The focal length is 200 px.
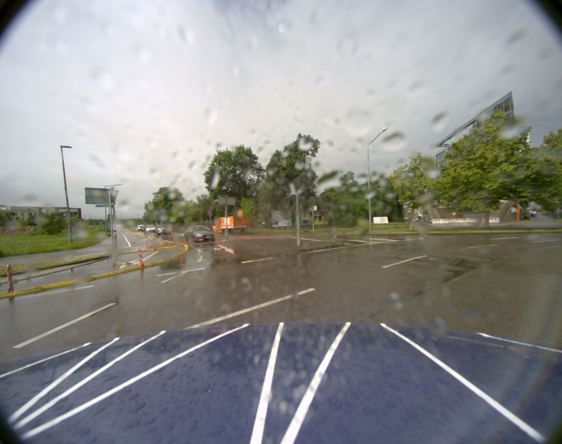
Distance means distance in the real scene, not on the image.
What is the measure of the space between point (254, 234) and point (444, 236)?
2204 cm

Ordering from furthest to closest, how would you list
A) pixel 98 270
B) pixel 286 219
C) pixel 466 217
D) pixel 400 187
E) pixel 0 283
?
pixel 466 217 > pixel 286 219 > pixel 400 187 > pixel 98 270 > pixel 0 283

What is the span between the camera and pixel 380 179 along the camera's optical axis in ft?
253

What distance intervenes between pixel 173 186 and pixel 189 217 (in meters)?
23.4

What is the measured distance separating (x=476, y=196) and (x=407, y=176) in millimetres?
7690

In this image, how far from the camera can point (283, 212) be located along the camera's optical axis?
3254 cm

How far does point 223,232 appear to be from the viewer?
2854 centimetres

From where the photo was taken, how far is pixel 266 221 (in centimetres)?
3134

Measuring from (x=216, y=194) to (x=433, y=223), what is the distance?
162ft

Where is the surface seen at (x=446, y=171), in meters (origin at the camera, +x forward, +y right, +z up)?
(24.01, 20.01, 6.41)

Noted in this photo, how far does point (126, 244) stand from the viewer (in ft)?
62.2

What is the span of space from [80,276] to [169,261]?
2.97 m

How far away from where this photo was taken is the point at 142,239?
2558 cm

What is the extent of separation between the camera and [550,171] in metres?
18.1

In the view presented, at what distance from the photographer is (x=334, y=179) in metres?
58.3

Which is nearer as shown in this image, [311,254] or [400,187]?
[311,254]

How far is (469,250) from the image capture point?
967 cm

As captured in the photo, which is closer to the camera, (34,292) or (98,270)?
(34,292)

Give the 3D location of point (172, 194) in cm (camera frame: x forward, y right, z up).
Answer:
(6165, -3432, 926)

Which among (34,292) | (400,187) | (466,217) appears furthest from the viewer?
(466,217)

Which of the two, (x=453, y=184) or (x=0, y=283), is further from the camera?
(x=453, y=184)

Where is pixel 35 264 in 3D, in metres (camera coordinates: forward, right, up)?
(9.85, -12.33, -2.02)

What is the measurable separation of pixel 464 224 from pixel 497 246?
116 ft
